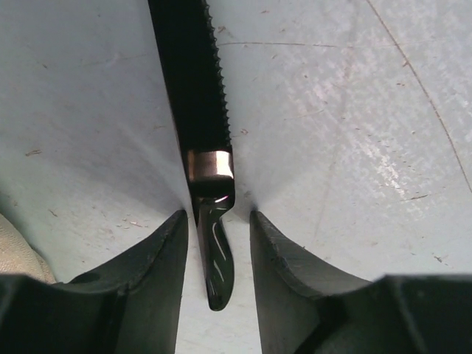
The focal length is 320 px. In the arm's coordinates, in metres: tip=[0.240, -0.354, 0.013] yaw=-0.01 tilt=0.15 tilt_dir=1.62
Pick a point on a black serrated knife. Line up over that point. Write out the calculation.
Black serrated knife: pixel (181, 18)
Where the gripper would land: (215, 216)
Error right in the image ≈ -0.008 m
Error up in the image ≈ 0.088 m
Image right, in the arm's axes = (cos(yaw), sin(yaw)) = (cos(-0.01), sin(-0.01)) = (1.000, -0.010)
Image up, in the arm's axes = (-sin(yaw), cos(yaw)) = (0.010, 1.000)
Move = error right × image right + error up × image up = -0.008 × (1.000, -0.010) + 0.088 × (0.010, 1.000) = (-0.007, 0.088) m
Goal = tip + move = (0.240, -0.354) + (-0.007, 0.088) = (0.233, -0.266) m
Distance to move = √((-0.007)² + 0.088²) = 0.088 m
Lined up to begin with (within 0.02 m)? 0.088 ≥ 0.02, so no
